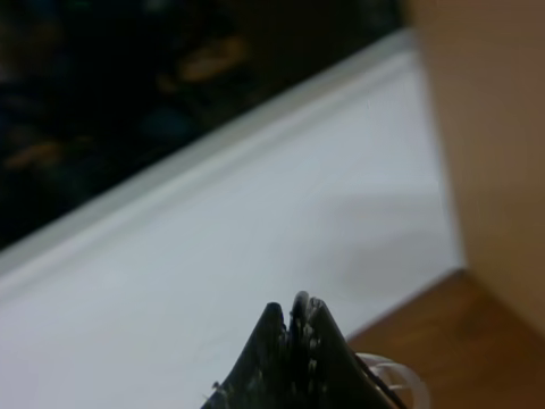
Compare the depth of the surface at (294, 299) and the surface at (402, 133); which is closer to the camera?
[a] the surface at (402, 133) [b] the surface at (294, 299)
a

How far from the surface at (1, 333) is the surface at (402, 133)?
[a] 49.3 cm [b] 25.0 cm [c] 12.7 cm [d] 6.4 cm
a

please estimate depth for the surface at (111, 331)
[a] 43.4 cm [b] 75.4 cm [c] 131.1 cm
a

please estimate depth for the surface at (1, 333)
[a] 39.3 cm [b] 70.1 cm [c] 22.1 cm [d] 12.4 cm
a

